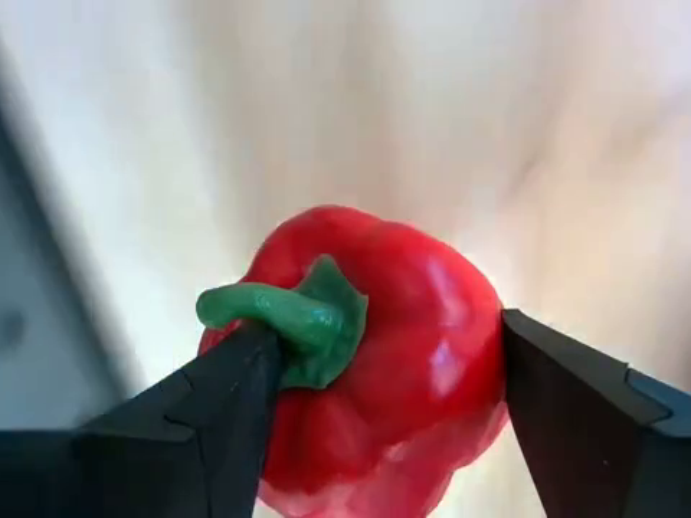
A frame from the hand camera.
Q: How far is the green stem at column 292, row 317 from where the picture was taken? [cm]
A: About 9.1 centimeters
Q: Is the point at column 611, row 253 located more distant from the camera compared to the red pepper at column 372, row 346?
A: Yes
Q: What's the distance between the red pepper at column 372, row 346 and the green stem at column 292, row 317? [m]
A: About 0.016 meters
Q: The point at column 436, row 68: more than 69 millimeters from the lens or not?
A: Yes
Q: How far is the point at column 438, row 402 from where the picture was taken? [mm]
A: About 84 millimeters
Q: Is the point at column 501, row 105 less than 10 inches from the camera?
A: Yes
